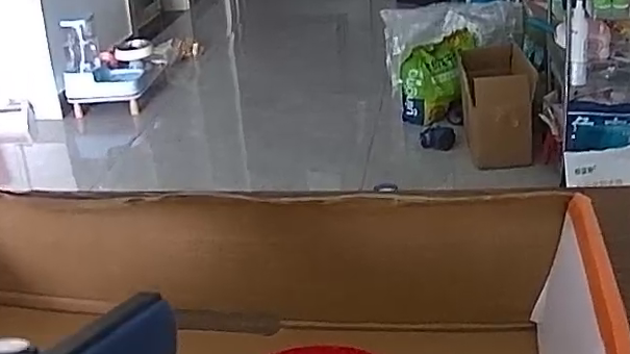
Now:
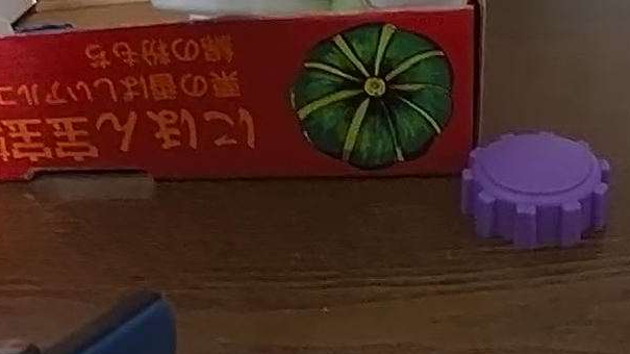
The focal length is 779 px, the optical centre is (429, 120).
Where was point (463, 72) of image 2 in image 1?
out of view
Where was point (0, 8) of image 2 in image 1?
out of view
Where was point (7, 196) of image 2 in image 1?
out of view
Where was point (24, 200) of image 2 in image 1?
out of view
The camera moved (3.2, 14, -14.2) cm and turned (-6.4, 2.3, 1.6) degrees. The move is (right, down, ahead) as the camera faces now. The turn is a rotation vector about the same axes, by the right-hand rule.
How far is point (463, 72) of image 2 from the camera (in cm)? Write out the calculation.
Match in image 1: out of view, so can't triangulate
Estimated depth ≈ 27.8 cm
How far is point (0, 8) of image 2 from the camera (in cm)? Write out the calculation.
Match in image 1: out of view, so can't triangulate
Estimated depth ≈ 45.9 cm
